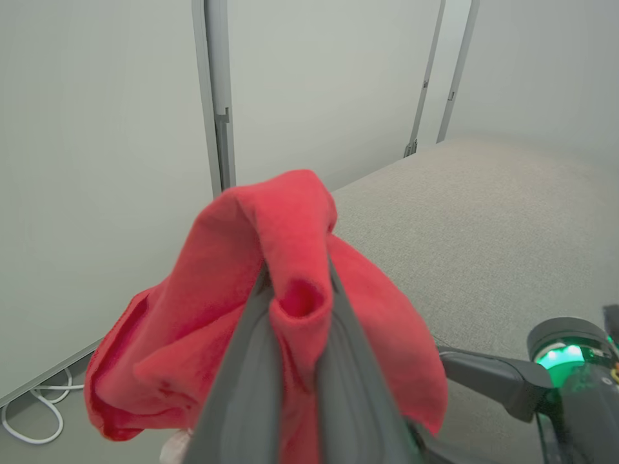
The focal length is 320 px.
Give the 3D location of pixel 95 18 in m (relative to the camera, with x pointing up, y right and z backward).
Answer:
(0.327, -0.327, -0.452)

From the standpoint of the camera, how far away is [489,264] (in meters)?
0.475

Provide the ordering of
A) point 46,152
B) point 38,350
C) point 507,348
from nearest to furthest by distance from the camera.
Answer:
1. point 507,348
2. point 46,152
3. point 38,350

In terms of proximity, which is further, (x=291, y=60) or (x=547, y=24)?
(x=547, y=24)

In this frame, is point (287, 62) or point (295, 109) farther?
point (295, 109)

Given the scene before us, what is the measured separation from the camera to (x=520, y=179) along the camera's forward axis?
744mm

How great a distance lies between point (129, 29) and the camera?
19.36 inches

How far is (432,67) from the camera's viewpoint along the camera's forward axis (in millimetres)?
1284

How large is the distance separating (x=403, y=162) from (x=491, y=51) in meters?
0.661

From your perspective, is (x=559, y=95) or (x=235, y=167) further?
(x=559, y=95)

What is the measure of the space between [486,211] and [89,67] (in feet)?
2.405

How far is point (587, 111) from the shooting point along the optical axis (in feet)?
3.287

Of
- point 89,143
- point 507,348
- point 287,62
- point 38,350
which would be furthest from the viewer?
point 287,62

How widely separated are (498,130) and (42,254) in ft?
4.786

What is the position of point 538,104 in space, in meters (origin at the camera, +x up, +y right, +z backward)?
(0.452, 0.815, -1.091)

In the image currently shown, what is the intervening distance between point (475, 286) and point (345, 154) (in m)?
0.789

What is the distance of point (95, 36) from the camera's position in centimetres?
46.2

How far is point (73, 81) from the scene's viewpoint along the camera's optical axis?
0.463 metres

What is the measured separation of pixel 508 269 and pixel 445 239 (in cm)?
9.9

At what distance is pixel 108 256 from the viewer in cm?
61.7

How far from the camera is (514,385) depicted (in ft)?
0.496

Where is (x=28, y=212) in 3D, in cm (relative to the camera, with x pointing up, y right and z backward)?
(3.1, -44.9, -48.4)

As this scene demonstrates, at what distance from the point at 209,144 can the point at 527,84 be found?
112.1 cm
